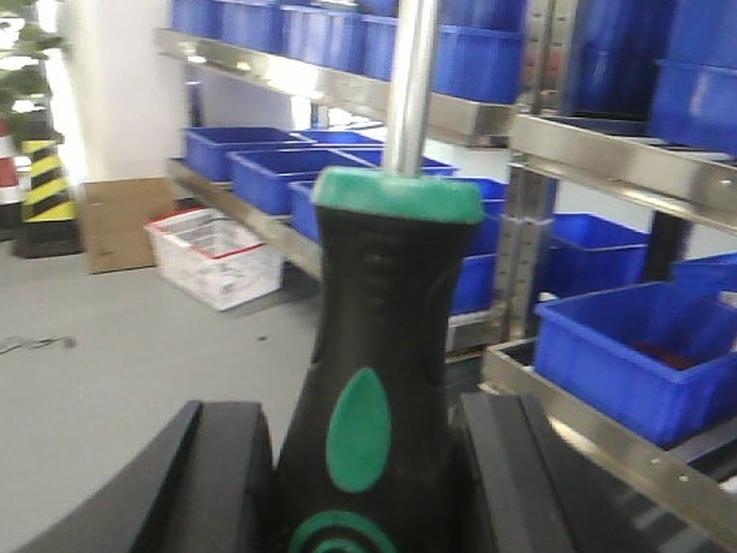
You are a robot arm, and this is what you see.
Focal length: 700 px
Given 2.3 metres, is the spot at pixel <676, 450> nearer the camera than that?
Yes.
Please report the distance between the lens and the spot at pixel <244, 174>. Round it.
2.4 metres.
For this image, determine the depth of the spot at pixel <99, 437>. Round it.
1.8 metres.
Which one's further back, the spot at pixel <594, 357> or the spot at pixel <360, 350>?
The spot at pixel <594, 357>.
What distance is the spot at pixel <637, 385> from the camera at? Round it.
1.3 metres.
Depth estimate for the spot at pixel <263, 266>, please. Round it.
2.5 metres.
